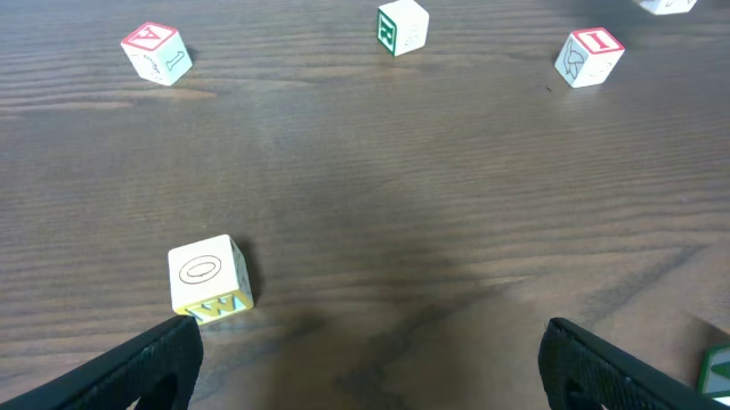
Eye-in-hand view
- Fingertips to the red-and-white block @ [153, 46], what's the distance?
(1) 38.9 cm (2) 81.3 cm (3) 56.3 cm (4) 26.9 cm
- (4)
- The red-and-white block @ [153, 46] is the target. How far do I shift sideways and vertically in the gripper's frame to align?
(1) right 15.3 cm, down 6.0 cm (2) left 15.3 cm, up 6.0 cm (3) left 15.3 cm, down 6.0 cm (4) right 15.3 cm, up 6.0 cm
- (2)
